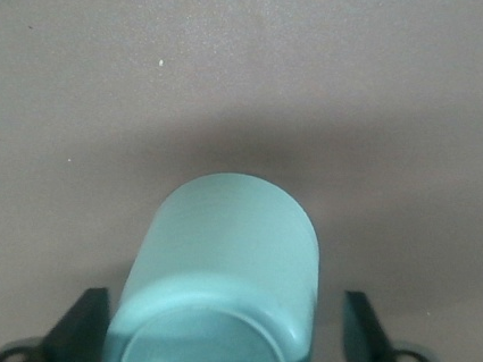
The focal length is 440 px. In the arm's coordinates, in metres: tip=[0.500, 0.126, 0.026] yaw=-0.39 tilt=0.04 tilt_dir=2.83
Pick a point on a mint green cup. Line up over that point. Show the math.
Mint green cup: pixel (209, 337)
Going straight down, the gripper lands at: (230, 305)
Offset right in the picture ≈ 0.000 m
Offset up in the picture ≈ 0.018 m (measured in the arm's xy plane; from this camera angle, the point appears below the landing spot)
Picture right, in the arm's axes = (cos(yaw), sin(yaw)) = (cos(-0.39), sin(-0.39)) = (0.925, -0.380)
Picture up, in the arm's axes = (-sin(yaw), cos(yaw)) = (0.380, 0.925)
Move = offset right * picture right + offset up * picture up = 0.000 * (0.925, -0.380) + 0.018 * (0.380, 0.925) = (0.007, 0.017) m
Goal = tip + move = (0.500, 0.126) + (0.007, 0.017) = (0.507, 0.143) m
Length of the move = sqrt(0.007^2 + 0.017^2) = 0.018 m
Lined up to begin with (within 0.02 m)? 0.018 < 0.02, so yes
